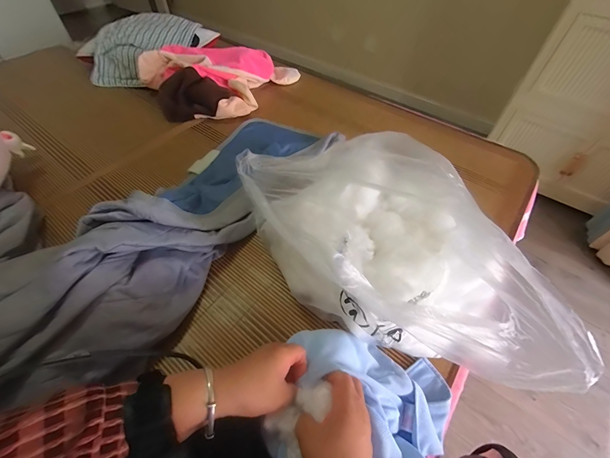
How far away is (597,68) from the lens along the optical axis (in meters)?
1.087

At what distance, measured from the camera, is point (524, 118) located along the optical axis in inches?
51.75

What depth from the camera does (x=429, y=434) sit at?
1.337 ft

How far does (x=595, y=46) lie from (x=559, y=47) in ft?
0.349

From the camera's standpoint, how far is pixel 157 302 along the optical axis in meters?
0.470

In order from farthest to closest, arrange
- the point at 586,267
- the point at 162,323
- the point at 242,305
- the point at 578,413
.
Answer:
the point at 586,267 → the point at 578,413 → the point at 242,305 → the point at 162,323

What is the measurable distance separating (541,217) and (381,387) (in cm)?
150.4

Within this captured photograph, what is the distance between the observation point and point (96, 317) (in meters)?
0.416

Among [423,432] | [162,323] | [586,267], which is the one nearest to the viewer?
[423,432]

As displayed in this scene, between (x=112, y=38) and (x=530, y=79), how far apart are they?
1.626 m

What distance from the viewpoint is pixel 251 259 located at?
593 mm

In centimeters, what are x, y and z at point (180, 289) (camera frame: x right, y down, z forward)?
(-22.4, 10.8, 51.1)

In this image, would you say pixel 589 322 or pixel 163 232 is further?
pixel 589 322

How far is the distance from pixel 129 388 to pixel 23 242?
509mm

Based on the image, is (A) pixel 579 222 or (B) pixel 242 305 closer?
(B) pixel 242 305

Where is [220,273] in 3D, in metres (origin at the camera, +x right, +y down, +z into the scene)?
(-0.169, 0.089, 0.570)

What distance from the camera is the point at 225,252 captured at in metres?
0.599

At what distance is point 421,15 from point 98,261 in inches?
79.67

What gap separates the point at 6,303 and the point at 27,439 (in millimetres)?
278

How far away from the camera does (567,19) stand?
1053 millimetres

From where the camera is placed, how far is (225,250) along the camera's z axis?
1.954 feet

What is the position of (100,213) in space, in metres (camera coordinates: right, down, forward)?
(-0.344, -0.027, 0.479)
